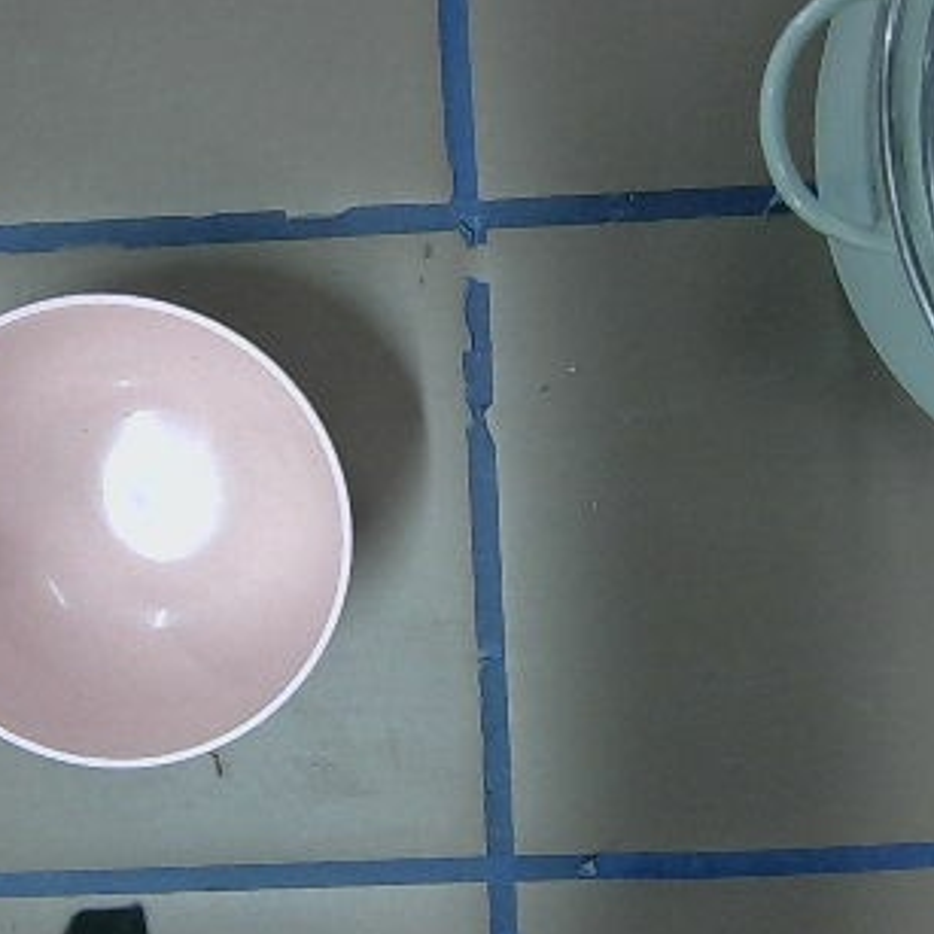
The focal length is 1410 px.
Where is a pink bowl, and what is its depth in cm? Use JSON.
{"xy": [111, 518], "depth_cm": 49.9}
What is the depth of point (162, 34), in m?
0.481
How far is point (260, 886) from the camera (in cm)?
52.5
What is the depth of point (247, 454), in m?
0.489
